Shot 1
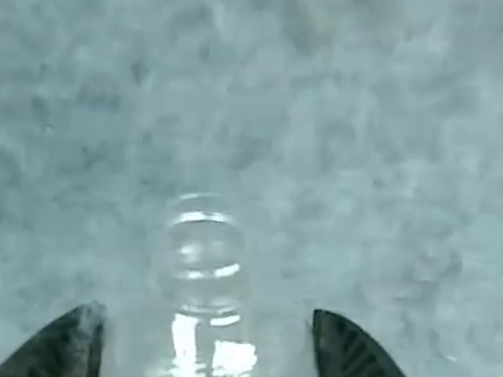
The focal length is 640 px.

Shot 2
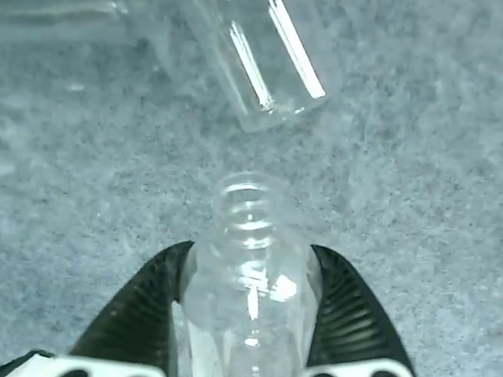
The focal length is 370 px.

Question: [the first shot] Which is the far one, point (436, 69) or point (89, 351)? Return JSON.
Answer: {"value": "point (436, 69)"}

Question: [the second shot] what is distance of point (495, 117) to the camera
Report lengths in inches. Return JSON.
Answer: {"value_in": 6.4}

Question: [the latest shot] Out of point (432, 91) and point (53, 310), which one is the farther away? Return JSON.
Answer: {"value": "point (53, 310)"}

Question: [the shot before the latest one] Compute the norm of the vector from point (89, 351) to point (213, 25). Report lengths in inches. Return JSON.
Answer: {"value_in": 3.2}

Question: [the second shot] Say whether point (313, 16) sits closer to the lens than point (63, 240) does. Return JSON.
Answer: {"value": true}

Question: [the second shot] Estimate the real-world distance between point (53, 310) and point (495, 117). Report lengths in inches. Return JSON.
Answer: {"value_in": 9.1}

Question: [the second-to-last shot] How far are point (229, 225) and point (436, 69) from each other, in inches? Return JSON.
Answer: {"value_in": 2.5}

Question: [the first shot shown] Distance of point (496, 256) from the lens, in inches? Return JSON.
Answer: {"value_in": 6.8}

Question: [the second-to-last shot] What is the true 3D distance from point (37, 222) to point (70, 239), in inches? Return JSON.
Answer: {"value_in": 0.4}

